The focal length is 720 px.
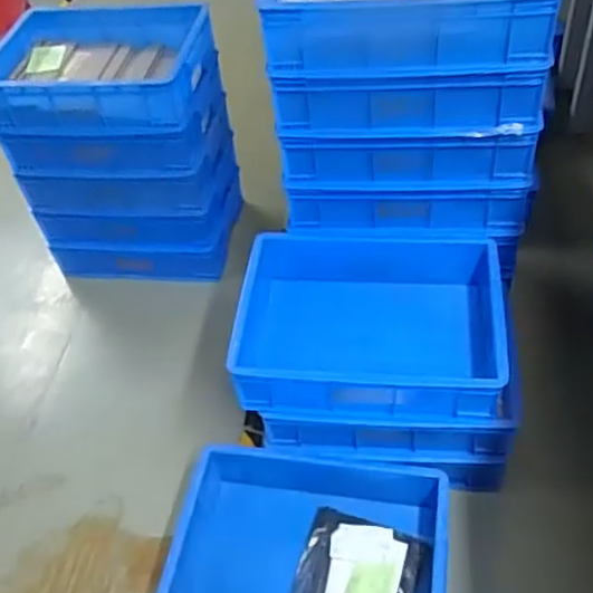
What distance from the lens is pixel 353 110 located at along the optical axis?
106.4 centimetres

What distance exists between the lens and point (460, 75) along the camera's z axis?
1000 mm

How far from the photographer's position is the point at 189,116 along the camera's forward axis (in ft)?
4.387

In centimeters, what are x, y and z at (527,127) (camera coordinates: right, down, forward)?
(33.6, -24.5, 104.2)

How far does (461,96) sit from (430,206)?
0.199 m

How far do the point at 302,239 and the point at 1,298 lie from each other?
2.514ft

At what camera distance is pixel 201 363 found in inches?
57.48

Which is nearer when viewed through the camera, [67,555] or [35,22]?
[67,555]

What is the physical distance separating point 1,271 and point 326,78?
97.2 cm

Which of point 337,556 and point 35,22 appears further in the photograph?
point 35,22

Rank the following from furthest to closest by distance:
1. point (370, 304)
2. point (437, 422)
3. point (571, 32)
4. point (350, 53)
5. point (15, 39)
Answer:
point (571, 32) > point (15, 39) > point (370, 304) > point (437, 422) > point (350, 53)

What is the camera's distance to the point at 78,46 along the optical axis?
4.769 feet

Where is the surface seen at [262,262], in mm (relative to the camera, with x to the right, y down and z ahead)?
(-59, -59, 1249)

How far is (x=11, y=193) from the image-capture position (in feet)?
5.778

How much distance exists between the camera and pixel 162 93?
1278mm

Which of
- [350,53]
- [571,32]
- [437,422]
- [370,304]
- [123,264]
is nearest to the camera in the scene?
[350,53]

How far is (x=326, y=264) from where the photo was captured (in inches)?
48.85

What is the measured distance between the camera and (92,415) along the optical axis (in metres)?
1.413

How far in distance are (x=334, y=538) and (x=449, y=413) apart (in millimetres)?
279

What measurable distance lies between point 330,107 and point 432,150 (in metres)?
0.169

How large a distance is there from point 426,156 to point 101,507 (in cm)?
82.2

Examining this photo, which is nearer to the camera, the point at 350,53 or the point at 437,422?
the point at 350,53

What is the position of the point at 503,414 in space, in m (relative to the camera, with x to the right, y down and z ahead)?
(0.316, 0.181, 1.102)
